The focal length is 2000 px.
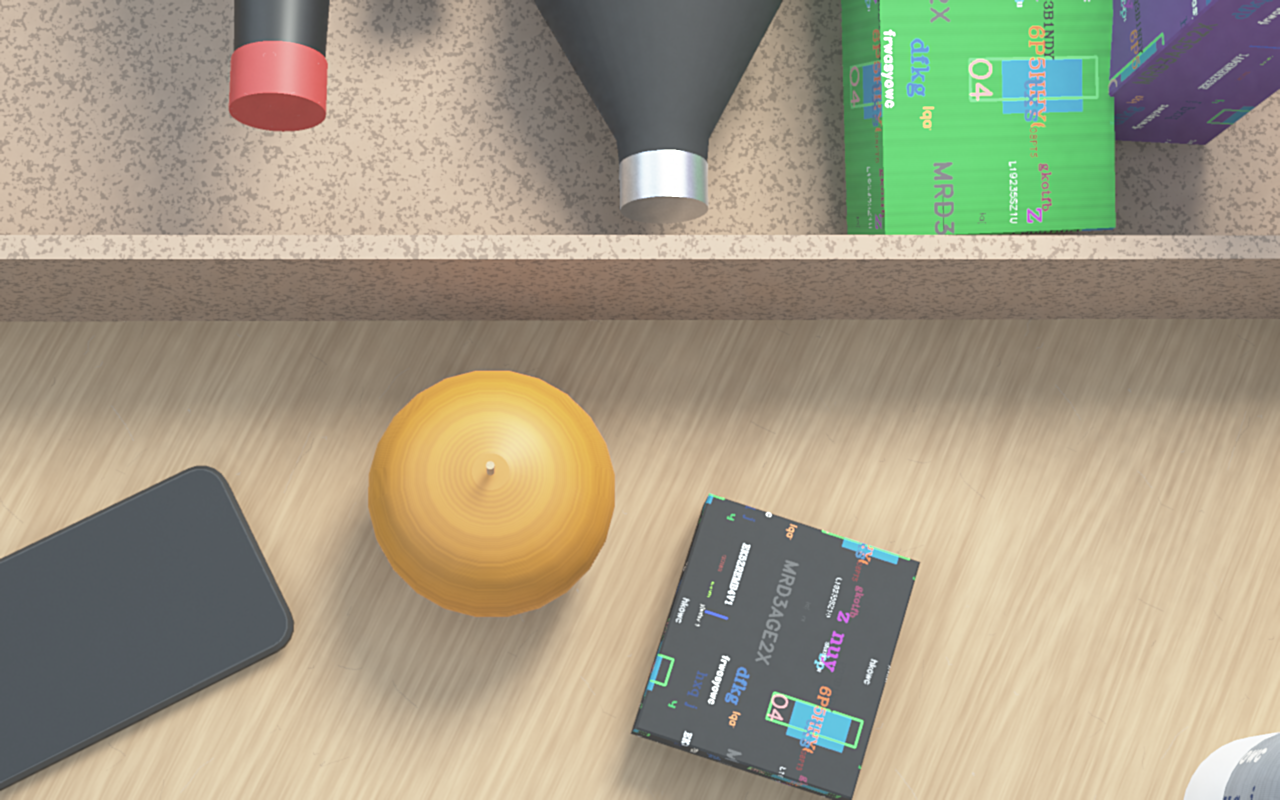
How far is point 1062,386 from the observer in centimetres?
72.1

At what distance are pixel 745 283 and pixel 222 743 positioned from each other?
0.235 metres

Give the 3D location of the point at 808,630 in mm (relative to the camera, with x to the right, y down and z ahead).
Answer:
(56, 77, 668)

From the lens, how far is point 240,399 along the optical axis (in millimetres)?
702

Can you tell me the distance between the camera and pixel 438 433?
631 mm

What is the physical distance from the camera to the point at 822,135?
734 mm

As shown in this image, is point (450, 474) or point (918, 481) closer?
point (450, 474)

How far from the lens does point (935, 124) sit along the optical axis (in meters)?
0.676

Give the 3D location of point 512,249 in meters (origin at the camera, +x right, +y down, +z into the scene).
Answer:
(-0.041, -0.048, 0.642)

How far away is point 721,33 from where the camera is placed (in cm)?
66.7

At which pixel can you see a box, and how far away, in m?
(776, 648), 0.666 m

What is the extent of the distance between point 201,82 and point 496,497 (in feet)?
0.691

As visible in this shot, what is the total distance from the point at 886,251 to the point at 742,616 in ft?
0.428

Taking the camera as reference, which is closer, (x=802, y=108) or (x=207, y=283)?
(x=207, y=283)

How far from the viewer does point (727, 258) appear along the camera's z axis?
0.646m

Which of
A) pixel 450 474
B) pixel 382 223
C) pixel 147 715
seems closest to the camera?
pixel 450 474

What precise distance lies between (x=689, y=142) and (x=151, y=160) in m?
0.198

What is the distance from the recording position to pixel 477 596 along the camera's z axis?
0.636 metres
